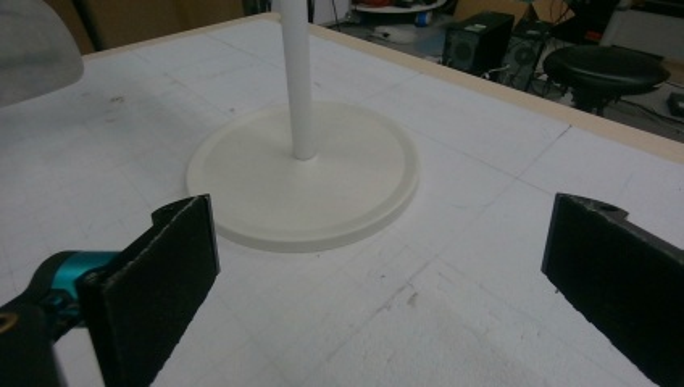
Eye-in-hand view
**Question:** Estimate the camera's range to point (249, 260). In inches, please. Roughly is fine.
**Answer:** About 10 in.

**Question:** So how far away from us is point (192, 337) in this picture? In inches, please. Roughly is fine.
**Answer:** About 8 in.

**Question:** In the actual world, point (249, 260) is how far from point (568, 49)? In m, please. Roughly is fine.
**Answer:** About 1.31 m.

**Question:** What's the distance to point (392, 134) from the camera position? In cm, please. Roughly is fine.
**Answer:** About 35 cm.

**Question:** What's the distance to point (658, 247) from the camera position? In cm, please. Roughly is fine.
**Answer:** About 6 cm.

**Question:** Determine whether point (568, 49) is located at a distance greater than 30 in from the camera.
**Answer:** Yes.

